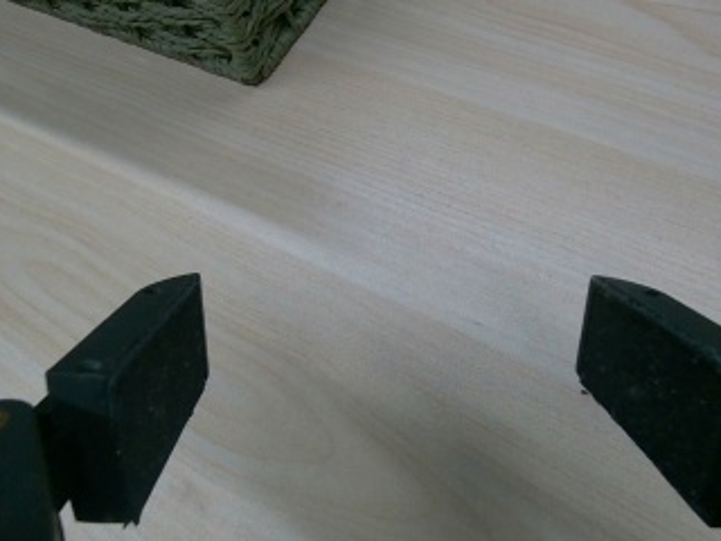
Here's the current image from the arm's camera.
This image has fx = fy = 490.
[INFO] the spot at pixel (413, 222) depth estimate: 6.7 inches
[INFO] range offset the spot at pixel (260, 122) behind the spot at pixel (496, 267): 1.3 inches
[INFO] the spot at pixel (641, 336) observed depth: 3.3 inches
